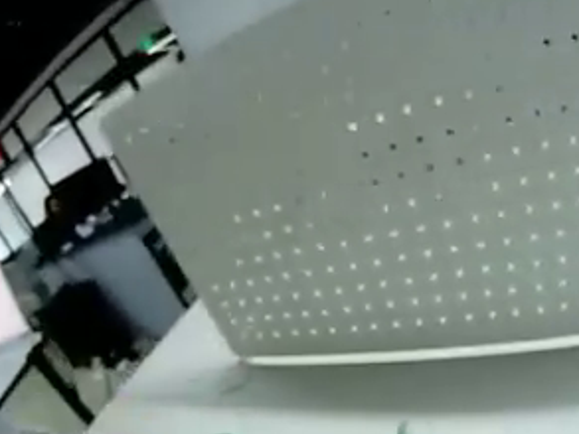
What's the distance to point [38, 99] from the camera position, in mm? 4246 millimetres
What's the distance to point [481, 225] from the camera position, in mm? 342 millimetres
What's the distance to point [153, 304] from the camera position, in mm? 2470 millimetres
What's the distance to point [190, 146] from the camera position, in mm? 420 millimetres
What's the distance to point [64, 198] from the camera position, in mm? 2736 millimetres
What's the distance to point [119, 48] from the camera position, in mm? 3668 millimetres
